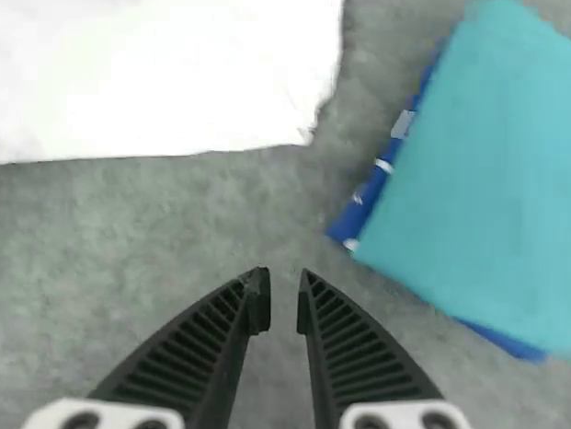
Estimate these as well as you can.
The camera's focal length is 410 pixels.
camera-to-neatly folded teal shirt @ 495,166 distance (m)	0.226
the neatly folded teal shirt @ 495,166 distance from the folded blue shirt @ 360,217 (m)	0.078
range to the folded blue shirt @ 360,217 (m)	0.237
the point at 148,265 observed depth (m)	0.239
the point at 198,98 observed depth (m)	0.239
